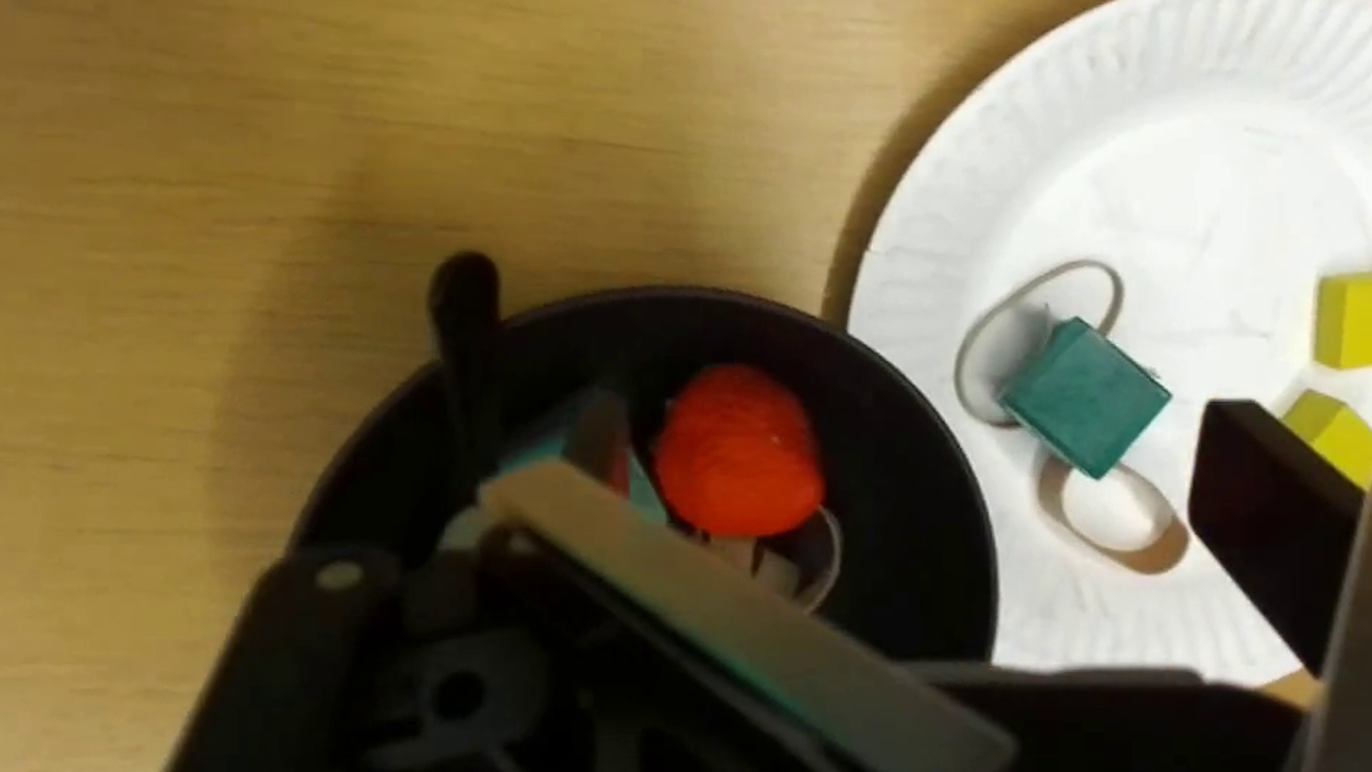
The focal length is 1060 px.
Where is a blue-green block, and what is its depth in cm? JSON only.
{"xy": [1080, 393], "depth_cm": 29.1}
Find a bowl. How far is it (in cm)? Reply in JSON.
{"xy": [636, 336], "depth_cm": 26.7}
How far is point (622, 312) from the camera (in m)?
0.251
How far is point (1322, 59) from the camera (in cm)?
30.3
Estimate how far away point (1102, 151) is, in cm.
30.6
